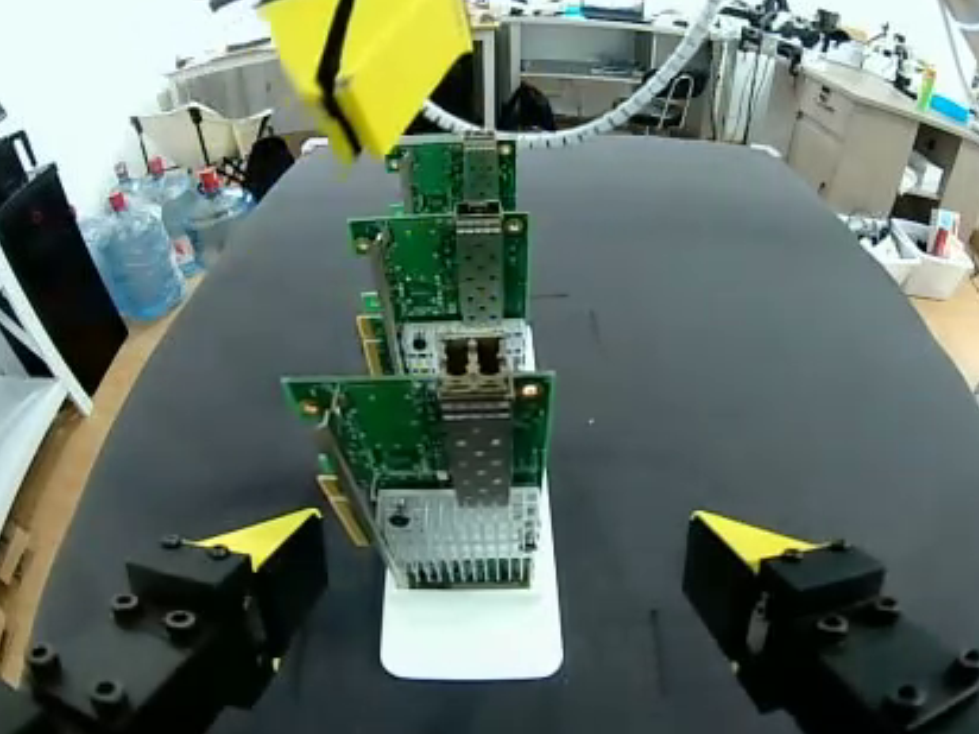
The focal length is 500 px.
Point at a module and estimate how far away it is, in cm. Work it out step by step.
Pixel: (419, 469)
Edges: (324, 467), (545, 460)
Size in the image = sqrt((545 - 324)^2 + (467 - 460)^2) = 221 px
True size: about 6.1 cm
Distance = focal length * true size / size in the image = 500 * 6.1 / 221 = 13.8 cm
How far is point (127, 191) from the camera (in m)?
1.516
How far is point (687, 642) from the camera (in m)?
0.189
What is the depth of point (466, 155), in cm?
22.0
